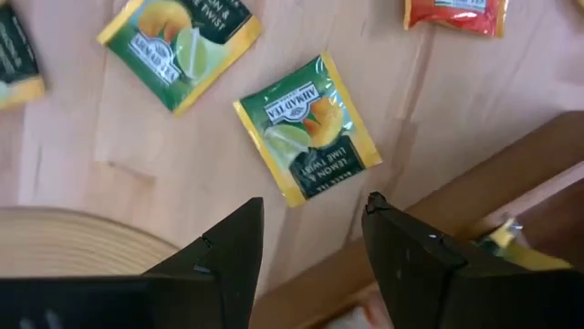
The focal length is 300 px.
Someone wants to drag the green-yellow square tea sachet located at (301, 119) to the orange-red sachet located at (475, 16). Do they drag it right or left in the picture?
right
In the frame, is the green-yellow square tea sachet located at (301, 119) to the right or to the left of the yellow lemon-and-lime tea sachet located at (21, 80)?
right
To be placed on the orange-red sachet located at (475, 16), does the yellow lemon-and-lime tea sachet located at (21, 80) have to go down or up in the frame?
up
